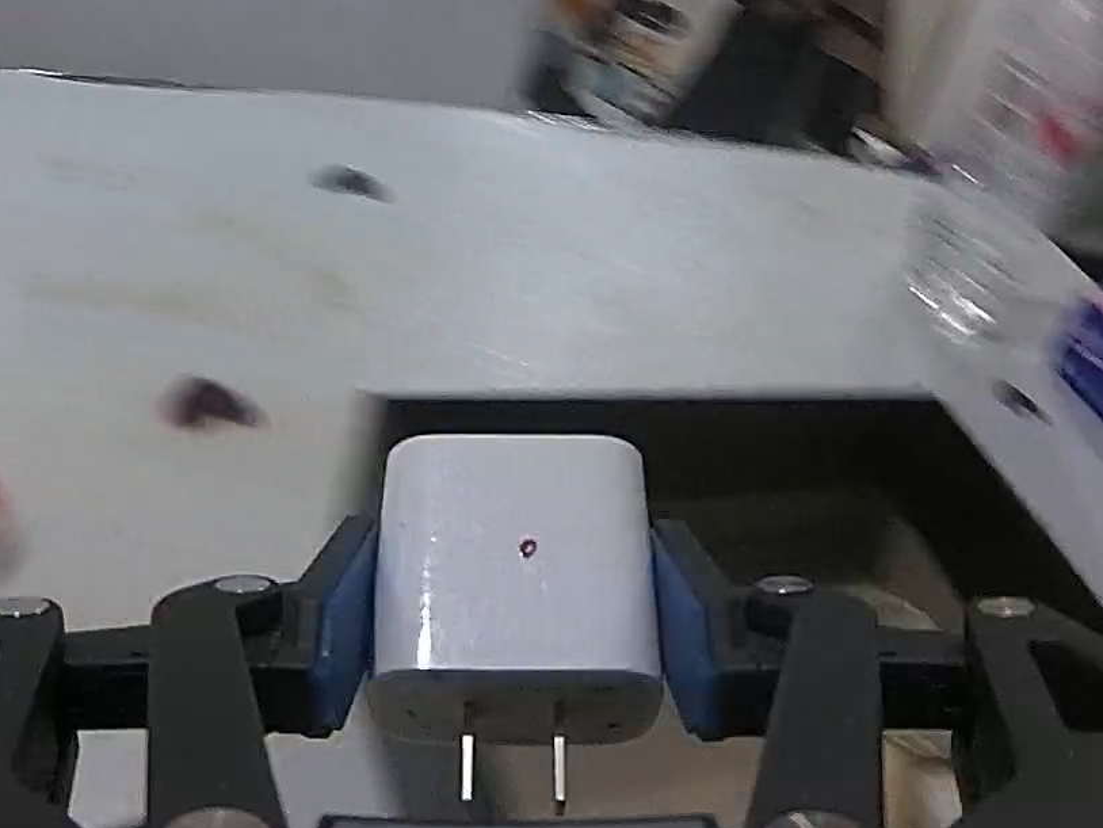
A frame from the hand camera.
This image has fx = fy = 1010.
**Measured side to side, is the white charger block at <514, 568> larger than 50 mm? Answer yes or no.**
No

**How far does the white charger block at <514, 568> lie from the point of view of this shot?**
122 mm

